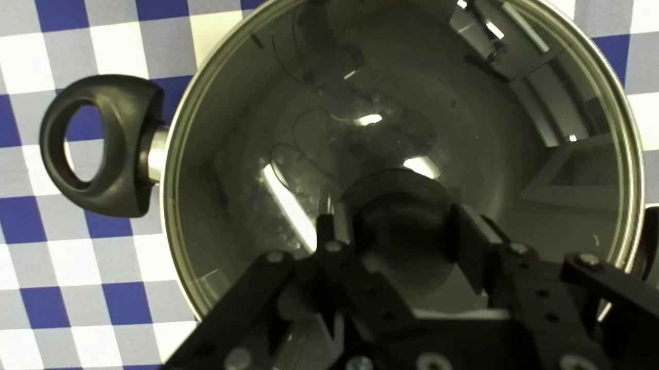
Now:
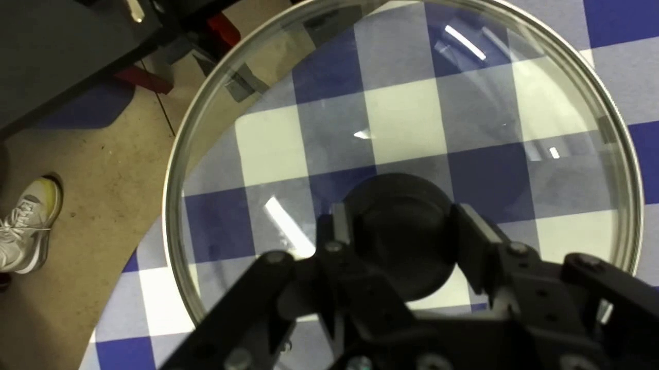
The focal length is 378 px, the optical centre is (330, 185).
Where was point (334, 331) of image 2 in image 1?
on the gripper
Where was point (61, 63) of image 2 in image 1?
out of view
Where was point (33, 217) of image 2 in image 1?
out of view
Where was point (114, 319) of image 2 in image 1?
out of view
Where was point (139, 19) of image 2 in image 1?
out of view
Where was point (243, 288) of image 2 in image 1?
on the gripper
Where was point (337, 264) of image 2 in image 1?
on the gripper
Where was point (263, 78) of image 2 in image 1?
out of view
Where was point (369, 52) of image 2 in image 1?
out of view
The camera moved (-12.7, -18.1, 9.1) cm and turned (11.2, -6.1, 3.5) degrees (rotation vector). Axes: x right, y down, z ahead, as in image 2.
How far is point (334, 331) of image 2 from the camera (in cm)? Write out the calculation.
In image 1: it moves with the camera, so can't triangulate
Depth ≈ 11.6 cm
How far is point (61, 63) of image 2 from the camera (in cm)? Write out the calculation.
In image 1: out of view, so can't triangulate
Depth ≈ 24.4 cm
